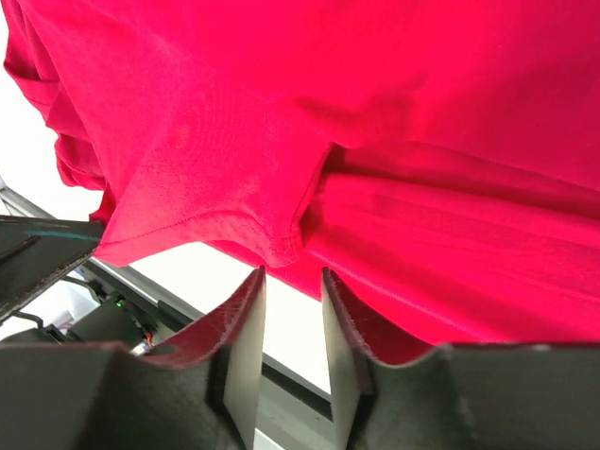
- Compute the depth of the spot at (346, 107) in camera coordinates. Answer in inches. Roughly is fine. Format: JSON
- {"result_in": 5}
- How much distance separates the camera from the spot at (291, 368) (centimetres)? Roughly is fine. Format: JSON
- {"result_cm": 28}
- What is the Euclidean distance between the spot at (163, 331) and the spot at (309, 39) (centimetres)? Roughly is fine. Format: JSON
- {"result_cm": 35}
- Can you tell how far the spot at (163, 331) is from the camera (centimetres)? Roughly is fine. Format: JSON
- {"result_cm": 39}
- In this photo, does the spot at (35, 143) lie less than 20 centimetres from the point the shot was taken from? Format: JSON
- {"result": false}
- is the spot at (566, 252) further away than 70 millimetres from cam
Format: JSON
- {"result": true}
